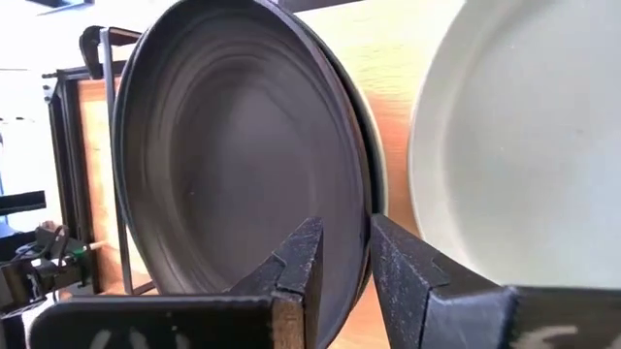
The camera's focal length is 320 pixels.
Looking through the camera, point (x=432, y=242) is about 13 centimeters away.
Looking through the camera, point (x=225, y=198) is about 20 centimeters away.
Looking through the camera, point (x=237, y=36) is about 16 centimeters away.
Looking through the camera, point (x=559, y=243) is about 12 centimeters away.
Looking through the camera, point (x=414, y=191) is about 13 centimeters away.
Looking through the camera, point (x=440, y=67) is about 12 centimeters away.
